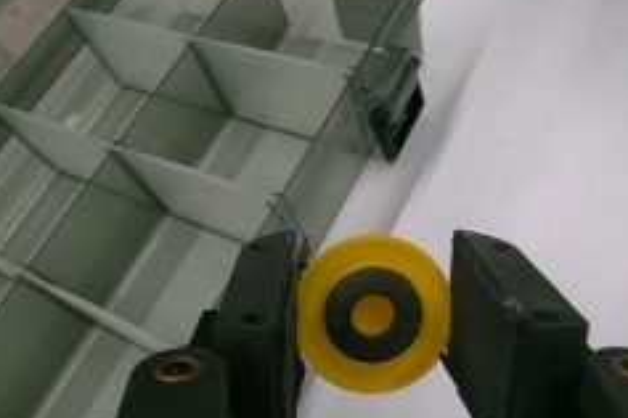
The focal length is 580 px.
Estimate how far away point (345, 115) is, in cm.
17.6
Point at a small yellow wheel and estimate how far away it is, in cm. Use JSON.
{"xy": [372, 289], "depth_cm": 9.4}
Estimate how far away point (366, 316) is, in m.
0.095
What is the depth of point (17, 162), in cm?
24.3
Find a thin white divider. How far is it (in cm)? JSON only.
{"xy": [202, 197], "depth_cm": 18.4}
